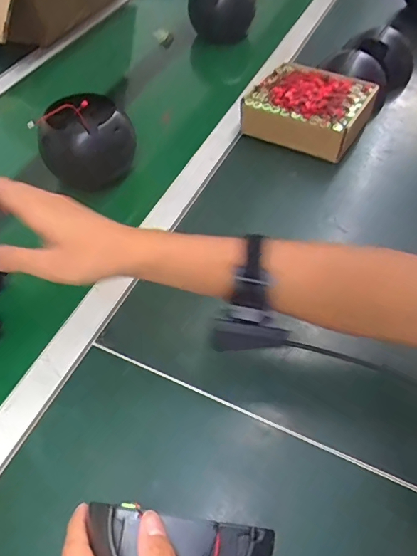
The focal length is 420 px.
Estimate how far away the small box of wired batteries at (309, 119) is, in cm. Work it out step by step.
Edge pixels: (250, 90), (364, 127)
Physical size ~ 18.2 cm
Size in the image = sqrt((364 - 250)**2 + (127 - 90)**2) = 120 px
Distance from the camera = focal length * physical size / size in the image = 420 * 18.2 / 120 = 63.7 cm
